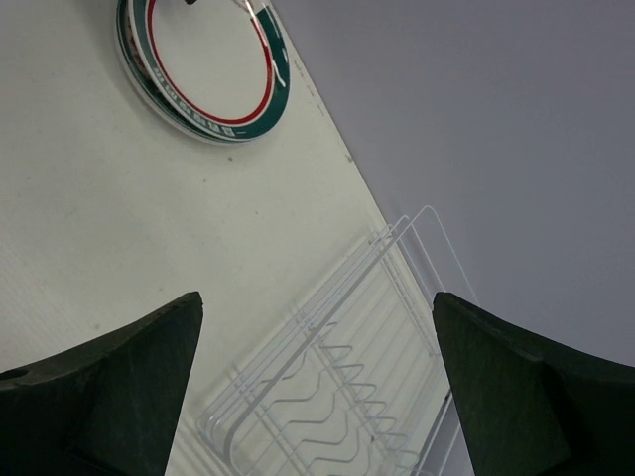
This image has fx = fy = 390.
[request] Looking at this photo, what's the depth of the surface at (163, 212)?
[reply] roughly 39.4cm
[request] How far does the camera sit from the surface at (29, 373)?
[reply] roughly 7.6cm
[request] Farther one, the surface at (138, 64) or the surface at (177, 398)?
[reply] the surface at (138, 64)
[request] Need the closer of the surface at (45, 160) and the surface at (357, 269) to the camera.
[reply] the surface at (45, 160)
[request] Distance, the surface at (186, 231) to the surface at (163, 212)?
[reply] roughly 3.0cm
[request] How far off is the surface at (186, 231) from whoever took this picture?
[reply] roughly 40.8cm
